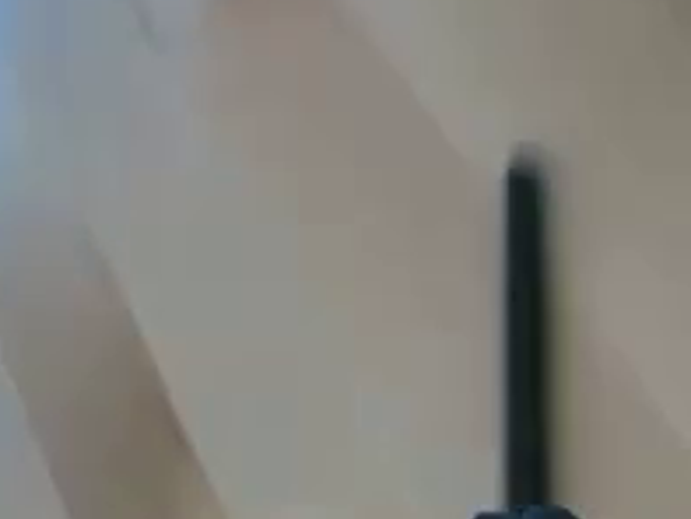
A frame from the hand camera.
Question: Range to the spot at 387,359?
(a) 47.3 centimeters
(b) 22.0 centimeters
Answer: b

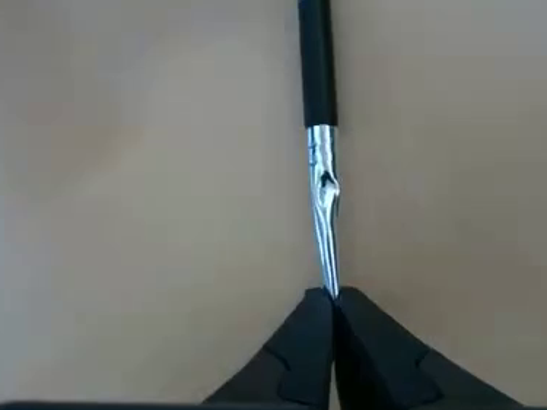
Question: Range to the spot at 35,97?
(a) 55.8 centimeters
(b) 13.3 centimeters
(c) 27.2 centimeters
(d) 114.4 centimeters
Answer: b

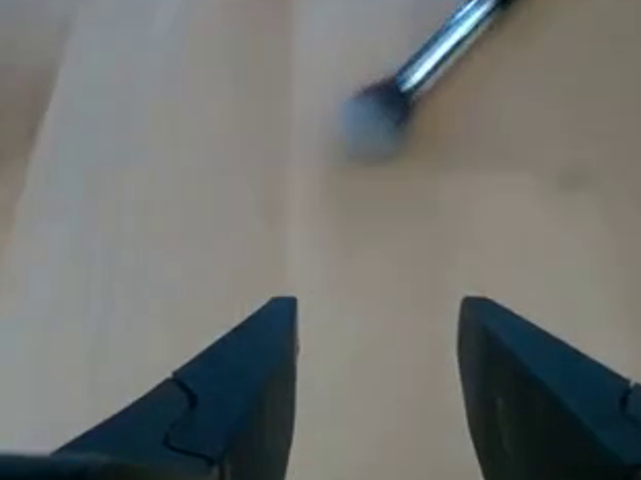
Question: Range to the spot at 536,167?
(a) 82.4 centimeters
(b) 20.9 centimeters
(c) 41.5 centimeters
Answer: b

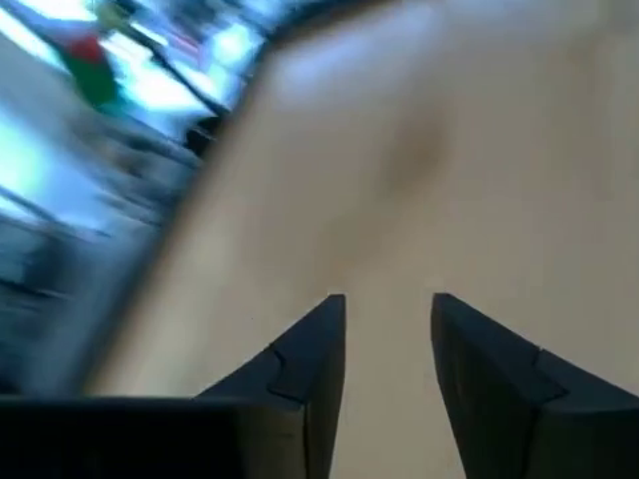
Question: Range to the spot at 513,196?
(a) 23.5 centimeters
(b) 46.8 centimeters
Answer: a

